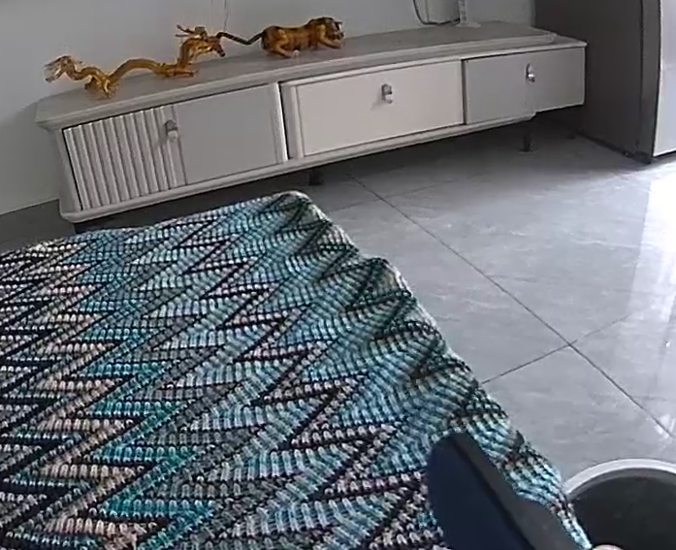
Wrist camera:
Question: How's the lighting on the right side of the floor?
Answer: It's bright there, with a strong pale glare reflecting off the shiny tiles.

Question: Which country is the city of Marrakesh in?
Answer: Marrakesh is in Morocco.

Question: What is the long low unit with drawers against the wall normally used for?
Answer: It's normally used for storing household items and holding a TV or decorations on top.

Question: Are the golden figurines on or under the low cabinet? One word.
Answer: On

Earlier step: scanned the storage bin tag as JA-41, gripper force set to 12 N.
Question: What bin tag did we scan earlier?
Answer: JA-41

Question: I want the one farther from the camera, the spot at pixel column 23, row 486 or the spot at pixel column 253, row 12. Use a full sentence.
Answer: Between the spot at pixel column 253, row 12 and the spot at pixel column 23, row 486, the one that lies farther from the camera is the spot at pixel column 253, row 12.

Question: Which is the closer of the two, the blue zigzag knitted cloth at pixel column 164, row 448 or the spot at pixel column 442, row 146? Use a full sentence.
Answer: Looking at the blue zigzag knitted cloth at pixel column 164, row 448 and the spot at pixel column 442, row 146, what sits nearer the lens is the blue zigzag knitted cloth at pixel column 164, row 448.

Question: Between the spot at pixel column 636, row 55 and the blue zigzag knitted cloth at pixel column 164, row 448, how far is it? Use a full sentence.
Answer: The distance separating the blue zigzag knitted cloth at pixel column 164, row 448 and the spot at pixel column 636, row 55 is roughly 2.04 metres.

